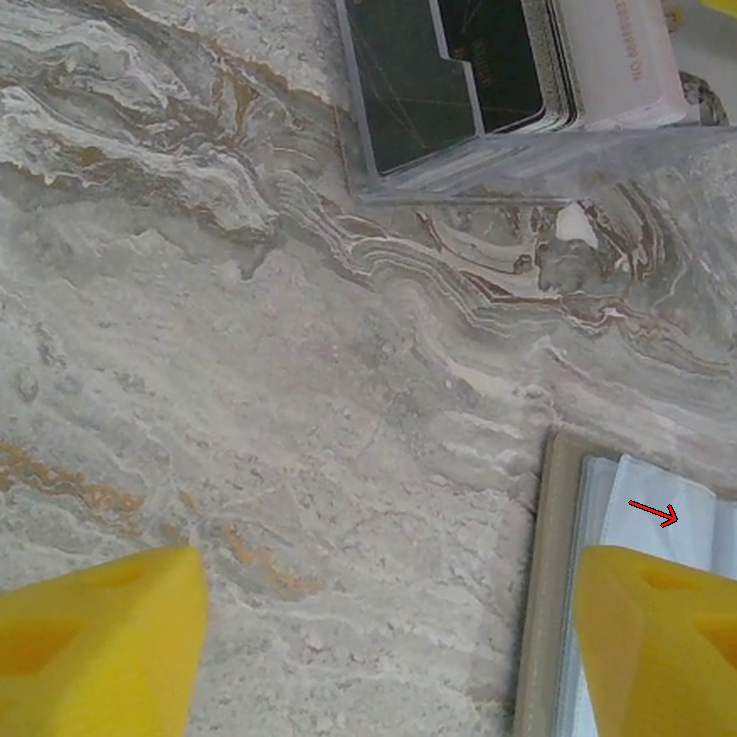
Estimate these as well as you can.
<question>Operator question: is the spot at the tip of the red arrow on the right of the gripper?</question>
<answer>yes</answer>
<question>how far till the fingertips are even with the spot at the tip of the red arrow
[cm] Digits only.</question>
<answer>12.4</answer>
